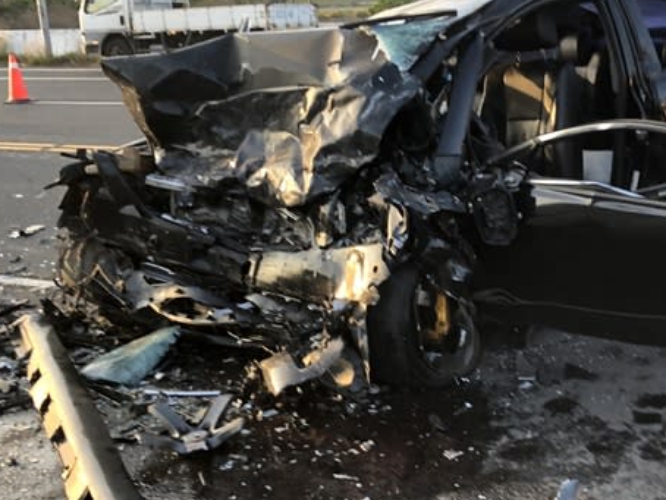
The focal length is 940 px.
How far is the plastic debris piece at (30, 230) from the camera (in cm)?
703.5
